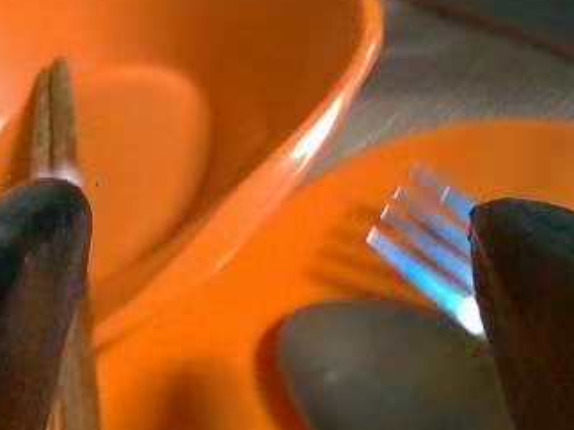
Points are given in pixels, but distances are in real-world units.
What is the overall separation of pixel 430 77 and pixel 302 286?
3.20 inches

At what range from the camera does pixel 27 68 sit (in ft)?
0.822

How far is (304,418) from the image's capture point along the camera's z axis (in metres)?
0.160

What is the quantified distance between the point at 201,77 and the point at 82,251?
145mm

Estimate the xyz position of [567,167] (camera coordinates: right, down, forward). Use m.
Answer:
(0.064, -0.011, 0.173)

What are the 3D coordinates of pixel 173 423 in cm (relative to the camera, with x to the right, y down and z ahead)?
(-2.6, 4.8, 16.8)

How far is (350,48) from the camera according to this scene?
0.513 feet

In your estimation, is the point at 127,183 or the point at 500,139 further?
the point at 127,183

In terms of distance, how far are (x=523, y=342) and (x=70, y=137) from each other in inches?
6.82

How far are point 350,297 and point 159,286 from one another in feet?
0.168

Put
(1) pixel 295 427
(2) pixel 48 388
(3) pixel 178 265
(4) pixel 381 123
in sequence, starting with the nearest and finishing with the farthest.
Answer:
1. (2) pixel 48 388
2. (3) pixel 178 265
3. (1) pixel 295 427
4. (4) pixel 381 123

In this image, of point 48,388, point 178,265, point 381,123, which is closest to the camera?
point 48,388

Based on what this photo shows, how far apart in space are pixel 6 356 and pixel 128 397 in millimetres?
109

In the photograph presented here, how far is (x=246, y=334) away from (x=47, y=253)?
97mm

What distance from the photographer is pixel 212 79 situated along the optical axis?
0.757ft

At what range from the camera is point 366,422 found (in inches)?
6.16

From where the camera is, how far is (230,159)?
21.2cm

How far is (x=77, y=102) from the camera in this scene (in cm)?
24.7

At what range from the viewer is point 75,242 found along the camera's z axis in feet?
0.312

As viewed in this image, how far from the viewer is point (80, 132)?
0.239 m

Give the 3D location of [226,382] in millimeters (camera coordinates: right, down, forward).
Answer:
(-14, 39, 170)

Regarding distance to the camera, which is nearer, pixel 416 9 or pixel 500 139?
pixel 500 139
